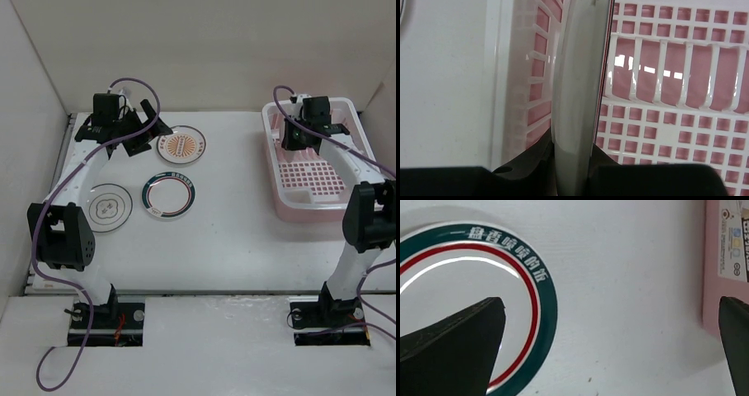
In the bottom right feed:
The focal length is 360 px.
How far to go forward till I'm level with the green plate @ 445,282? 9.6 centimetres
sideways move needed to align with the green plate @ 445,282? left: 14.1 centimetres
